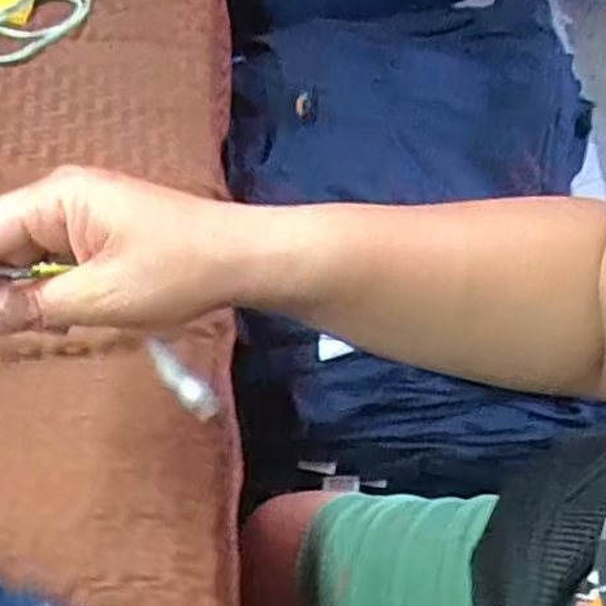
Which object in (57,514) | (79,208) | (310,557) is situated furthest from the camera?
(310,557)

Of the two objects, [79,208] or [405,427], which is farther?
[405,427]

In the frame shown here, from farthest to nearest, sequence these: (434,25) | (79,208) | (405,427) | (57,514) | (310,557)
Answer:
(434,25) → (405,427) → (310,557) → (57,514) → (79,208)

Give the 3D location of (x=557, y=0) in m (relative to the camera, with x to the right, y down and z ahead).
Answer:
(0.613, -0.728, 1.846)

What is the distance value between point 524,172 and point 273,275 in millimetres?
646

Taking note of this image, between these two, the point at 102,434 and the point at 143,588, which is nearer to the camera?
the point at 143,588

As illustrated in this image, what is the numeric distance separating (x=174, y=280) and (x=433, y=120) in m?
0.61

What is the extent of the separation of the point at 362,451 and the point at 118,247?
1.503 feet

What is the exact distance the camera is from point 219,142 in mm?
718

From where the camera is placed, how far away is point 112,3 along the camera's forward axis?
0.66 meters

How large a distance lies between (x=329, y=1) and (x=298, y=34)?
4.07 inches

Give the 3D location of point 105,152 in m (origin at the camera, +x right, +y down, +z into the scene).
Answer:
(-0.142, -0.108, 0.541)

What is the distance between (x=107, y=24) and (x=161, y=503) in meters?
0.44

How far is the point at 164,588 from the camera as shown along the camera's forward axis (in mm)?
339

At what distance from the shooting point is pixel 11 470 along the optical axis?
0.38 meters

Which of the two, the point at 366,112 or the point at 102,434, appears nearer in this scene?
the point at 102,434

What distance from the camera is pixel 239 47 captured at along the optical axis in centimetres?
87.2

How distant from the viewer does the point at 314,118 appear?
2.612ft

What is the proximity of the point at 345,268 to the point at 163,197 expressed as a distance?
7.9cm

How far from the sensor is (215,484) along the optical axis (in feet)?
1.25

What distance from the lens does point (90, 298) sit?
0.27m

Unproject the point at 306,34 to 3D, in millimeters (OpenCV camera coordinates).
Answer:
(4, -304, 860)

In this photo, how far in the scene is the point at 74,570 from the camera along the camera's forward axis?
0.34 meters
